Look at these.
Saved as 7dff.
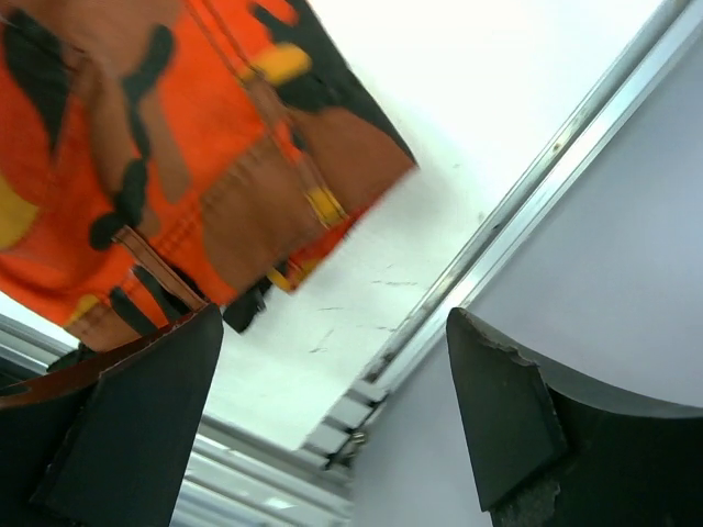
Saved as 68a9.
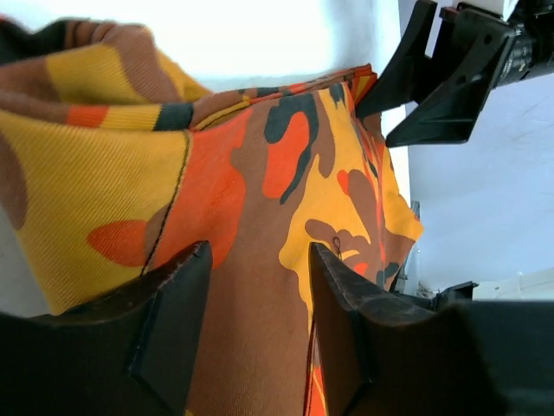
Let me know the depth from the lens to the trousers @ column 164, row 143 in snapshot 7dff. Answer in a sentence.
Looking through the camera, the trousers @ column 164, row 143 in snapshot 7dff is about 7.1 inches away.
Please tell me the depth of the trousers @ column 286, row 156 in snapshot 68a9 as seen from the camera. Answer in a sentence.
The estimated depth of the trousers @ column 286, row 156 in snapshot 68a9 from the camera is 7.8 inches.
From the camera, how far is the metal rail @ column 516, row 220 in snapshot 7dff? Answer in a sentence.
The picture puts the metal rail @ column 516, row 220 in snapshot 7dff at a depth of 9.1 inches.
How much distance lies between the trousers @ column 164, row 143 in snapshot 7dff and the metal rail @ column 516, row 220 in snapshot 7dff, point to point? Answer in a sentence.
Measured point to point, the trousers @ column 164, row 143 in snapshot 7dff and the metal rail @ column 516, row 220 in snapshot 7dff are 7.0 inches apart.
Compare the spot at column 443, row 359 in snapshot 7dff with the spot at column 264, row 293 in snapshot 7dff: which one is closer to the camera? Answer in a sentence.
Of the spot at column 443, row 359 in snapshot 7dff and the spot at column 264, row 293 in snapshot 7dff, the lower depth value goes to the spot at column 264, row 293 in snapshot 7dff.
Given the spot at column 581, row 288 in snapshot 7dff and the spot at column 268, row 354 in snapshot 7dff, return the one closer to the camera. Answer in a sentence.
In the comparison between the spot at column 581, row 288 in snapshot 7dff and the spot at column 268, row 354 in snapshot 7dff, the closer to the camera is the spot at column 581, row 288 in snapshot 7dff.
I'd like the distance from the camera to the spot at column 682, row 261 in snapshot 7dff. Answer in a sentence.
Seen from the camera, the spot at column 682, row 261 in snapshot 7dff lies at a depth of 6.5 inches.
